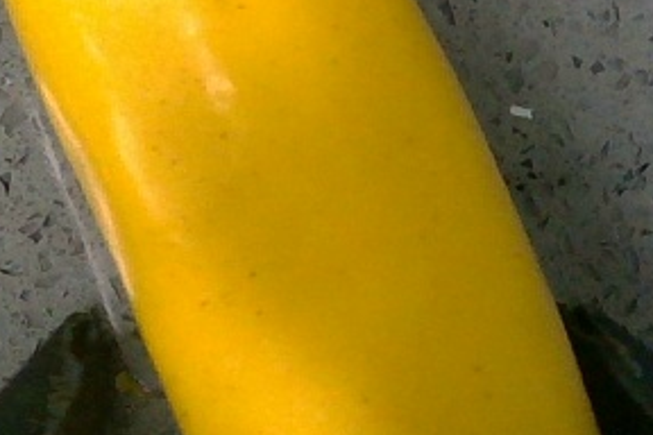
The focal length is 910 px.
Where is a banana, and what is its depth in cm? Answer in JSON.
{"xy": [273, 141], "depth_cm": 7.5}
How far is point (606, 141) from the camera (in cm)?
12.6
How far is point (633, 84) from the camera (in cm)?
12.8
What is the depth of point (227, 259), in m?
0.076
